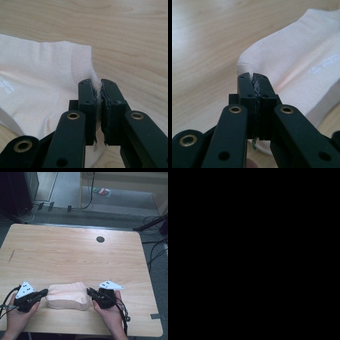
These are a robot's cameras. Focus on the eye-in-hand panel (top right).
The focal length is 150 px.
Is point (x=223, y=72) less than 100 mm out from the lens? Return a boolean.
false
Tell me the depth offset from point (x=278, y=131) to the sock at (x=312, y=66). A rough figure will do.
75 mm
Compare the depth of point (x=242, y=89) and point (x=296, y=47). Which is farther?
point (x=296, y=47)
Depth estimate for point (x=278, y=92), please. A rough figure will do.
130 mm
